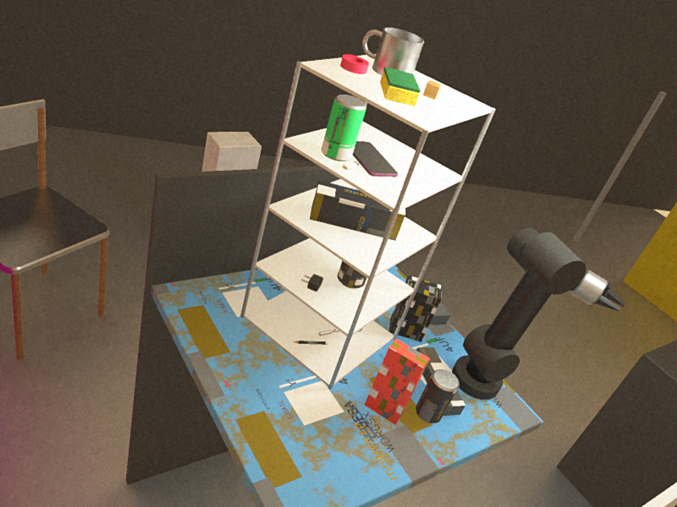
Relative to the camera, the box at [416, 310] sits at a depth of 5.1 ft.
As the crow flies, the charger at [314, 282] to the sponge at [399, 86] is 1.7 ft.
The extra depth of the spot at [46, 287] over the charger at [314, 282] is 4.2 ft.
The estimated depth of the spot at [426, 372] from the camera is 4.9 ft.
The z-distance from the camera to the sponge at [399, 86] is 3.5 ft.
The z-distance from the camera to the spot at [373, 164] is 4.0 ft.
The depth of the spot at [39, 254] is 7.0 ft.
Between the spot at [404, 325] and the spot at [151, 485], the one that lies farther from the camera is the spot at [151, 485].
